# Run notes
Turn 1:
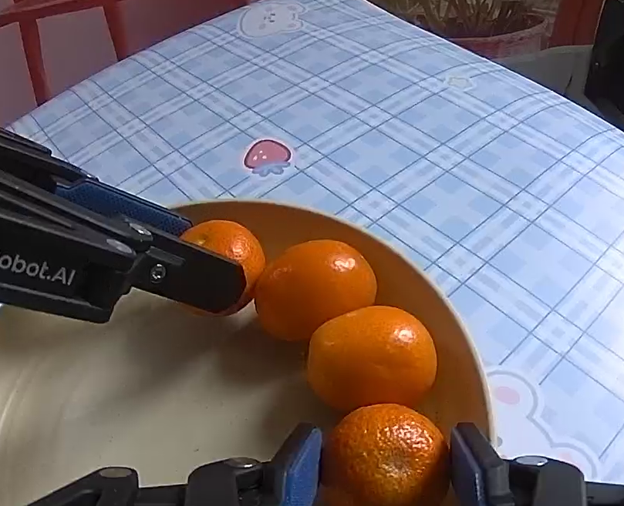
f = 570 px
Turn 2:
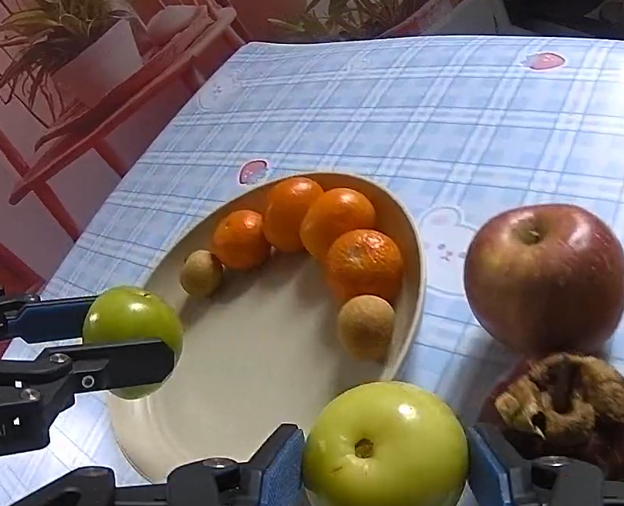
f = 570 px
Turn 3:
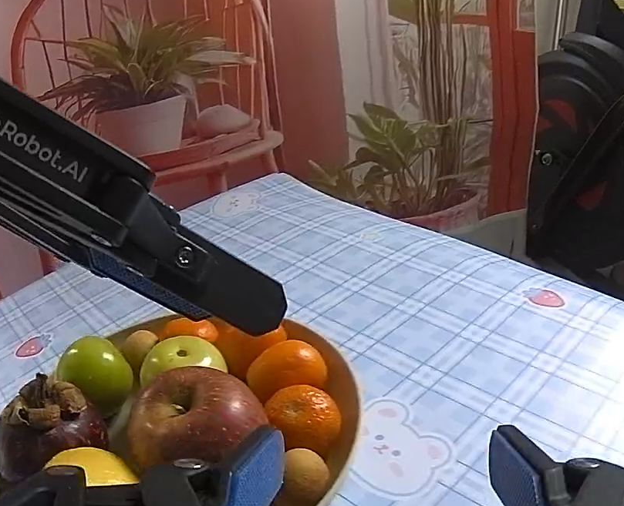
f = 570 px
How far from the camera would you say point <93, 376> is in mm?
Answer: It's roughly 288 millimeters from the lens.
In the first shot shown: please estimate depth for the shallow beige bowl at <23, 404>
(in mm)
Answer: Looks like 196 millimeters.
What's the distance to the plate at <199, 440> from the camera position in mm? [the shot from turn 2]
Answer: It's 286 millimeters away.
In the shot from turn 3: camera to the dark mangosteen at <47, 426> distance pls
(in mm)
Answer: I'd say 231 millimeters.
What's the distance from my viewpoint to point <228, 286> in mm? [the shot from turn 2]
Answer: I'd estimate 350 millimeters.
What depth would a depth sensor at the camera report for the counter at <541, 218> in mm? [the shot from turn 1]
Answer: Roughly 251 millimeters.
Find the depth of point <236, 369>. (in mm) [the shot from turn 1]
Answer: Looks like 207 millimeters.
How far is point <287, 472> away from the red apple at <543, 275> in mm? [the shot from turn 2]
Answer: 121 millimeters
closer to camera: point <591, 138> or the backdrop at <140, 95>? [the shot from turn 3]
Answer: The backdrop at <140, 95> is nearer the lens.
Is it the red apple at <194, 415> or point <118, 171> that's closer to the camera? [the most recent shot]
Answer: Point <118, 171> is nearer.
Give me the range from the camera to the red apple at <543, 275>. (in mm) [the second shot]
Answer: The depth is 192 millimeters.
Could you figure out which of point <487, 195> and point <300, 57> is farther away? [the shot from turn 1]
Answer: Point <300, 57> sits farther back.
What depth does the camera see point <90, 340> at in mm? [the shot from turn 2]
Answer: Maybe 233 millimeters.
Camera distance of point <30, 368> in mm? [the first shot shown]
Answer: It's about 204 millimeters away.
